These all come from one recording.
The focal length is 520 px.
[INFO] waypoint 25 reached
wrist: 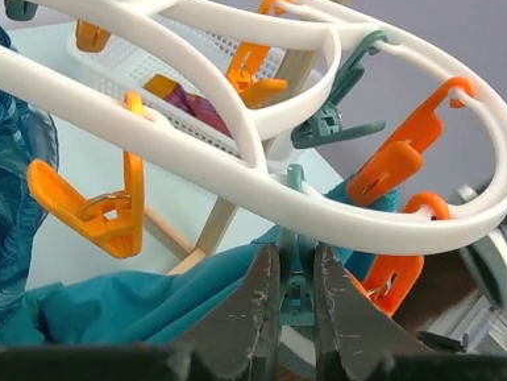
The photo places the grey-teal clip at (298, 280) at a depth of 0.14 meters.
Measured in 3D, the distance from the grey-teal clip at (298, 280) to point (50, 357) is 0.11 meters.
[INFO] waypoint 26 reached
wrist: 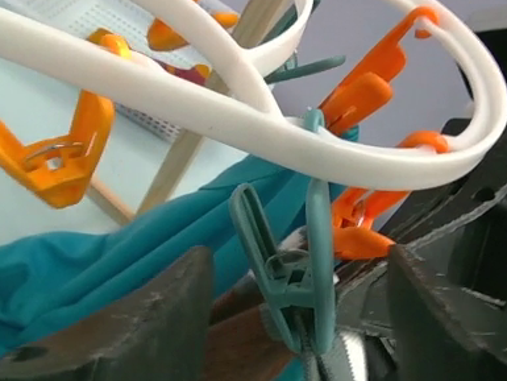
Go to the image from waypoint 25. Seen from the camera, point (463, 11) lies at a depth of 0.72 meters.
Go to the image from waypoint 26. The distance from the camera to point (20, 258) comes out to 0.49 meters.
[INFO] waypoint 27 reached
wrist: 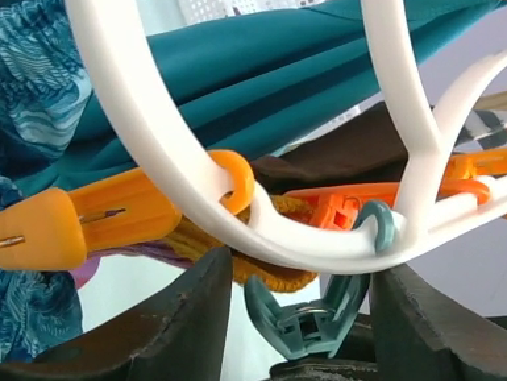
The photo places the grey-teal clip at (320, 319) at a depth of 0.13 meters.
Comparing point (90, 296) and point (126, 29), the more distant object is point (90, 296).
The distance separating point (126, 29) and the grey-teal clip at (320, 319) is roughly 0.08 meters.
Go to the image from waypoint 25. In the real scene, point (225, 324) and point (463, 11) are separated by 0.76 meters, point to point.
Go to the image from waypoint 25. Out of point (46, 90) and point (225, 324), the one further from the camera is point (46, 90).
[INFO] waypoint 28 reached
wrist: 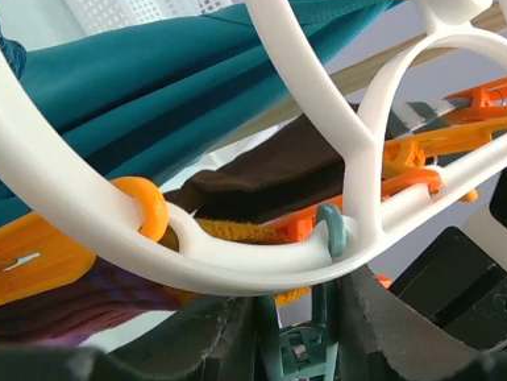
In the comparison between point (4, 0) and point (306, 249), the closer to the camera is point (306, 249).
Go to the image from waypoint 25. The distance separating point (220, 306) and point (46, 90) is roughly 0.07 meters.
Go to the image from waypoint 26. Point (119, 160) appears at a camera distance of 0.71 meters.
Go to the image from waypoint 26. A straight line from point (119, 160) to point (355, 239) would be 0.60 meters long.
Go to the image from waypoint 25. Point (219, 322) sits 0.09 meters from the camera.
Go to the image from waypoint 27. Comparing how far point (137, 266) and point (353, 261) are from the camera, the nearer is point (353, 261).
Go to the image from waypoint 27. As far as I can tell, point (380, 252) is 0.12 meters from the camera.
